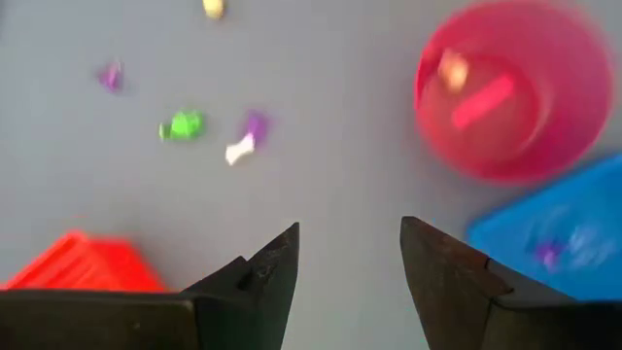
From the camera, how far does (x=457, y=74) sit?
22.9cm

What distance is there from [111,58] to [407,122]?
256 mm

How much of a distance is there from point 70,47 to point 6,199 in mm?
148

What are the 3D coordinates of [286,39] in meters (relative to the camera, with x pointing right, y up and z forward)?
(-0.022, 0.112, 0.254)

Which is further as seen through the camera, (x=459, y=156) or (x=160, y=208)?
(x=160, y=208)

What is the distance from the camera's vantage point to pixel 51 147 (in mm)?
274

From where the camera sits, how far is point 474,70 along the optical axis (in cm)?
23.8

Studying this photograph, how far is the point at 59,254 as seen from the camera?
21.8 cm

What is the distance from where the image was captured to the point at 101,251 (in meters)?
0.23

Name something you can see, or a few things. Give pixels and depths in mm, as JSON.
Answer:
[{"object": "purple trinket", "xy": [548, 255], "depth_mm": 234}, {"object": "pink bowl", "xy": [515, 87], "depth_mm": 234}]

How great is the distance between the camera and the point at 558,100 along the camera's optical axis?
0.22 metres

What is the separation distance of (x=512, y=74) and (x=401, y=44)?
8.6cm

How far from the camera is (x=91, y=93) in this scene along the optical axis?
0.886 ft

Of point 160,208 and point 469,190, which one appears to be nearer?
point 469,190

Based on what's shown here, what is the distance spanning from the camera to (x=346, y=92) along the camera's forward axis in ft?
0.82

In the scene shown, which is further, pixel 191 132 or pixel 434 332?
pixel 191 132

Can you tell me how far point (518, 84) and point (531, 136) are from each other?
0.04 m

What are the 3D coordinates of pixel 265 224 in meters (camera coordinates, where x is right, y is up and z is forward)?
(-0.039, -0.037, 0.256)
